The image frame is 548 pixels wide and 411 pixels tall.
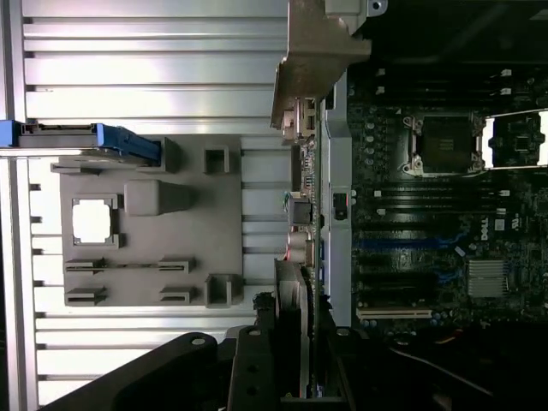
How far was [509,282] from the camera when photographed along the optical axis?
1.314 ft

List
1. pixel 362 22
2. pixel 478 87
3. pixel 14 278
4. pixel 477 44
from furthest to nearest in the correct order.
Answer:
pixel 14 278, pixel 478 87, pixel 477 44, pixel 362 22

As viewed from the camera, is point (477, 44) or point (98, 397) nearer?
point (98, 397)

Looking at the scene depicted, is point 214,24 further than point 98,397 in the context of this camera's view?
Yes

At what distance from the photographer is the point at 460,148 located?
390 mm

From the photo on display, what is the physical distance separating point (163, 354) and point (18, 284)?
43.8 centimetres

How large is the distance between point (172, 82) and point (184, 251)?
204mm

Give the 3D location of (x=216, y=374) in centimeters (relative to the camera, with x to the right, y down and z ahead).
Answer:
(-1.7, 4.8, 9.8)

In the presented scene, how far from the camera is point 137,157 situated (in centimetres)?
31.8

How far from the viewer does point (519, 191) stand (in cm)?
39.6

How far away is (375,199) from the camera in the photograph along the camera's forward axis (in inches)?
15.42

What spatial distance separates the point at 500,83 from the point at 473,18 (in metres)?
0.126

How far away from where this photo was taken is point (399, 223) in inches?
15.51

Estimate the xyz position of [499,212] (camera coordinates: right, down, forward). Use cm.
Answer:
(25.8, 0.3, 38.0)

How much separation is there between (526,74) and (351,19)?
0.280 metres

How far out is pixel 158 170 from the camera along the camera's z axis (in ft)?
1.200

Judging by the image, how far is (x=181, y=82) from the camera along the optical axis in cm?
40.4

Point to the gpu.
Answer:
(301, 184)
